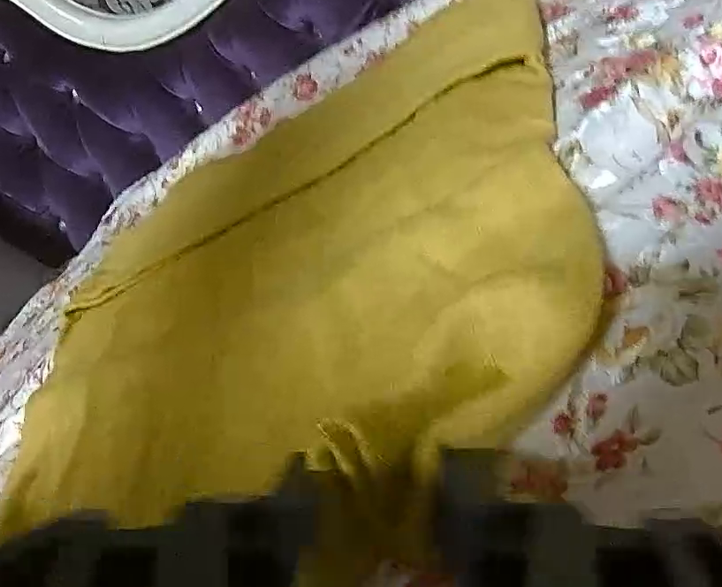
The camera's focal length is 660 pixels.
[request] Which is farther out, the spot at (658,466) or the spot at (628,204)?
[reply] The spot at (628,204)
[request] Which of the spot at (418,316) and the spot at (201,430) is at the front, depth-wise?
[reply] The spot at (418,316)
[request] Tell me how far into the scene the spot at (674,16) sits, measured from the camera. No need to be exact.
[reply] 30 cm
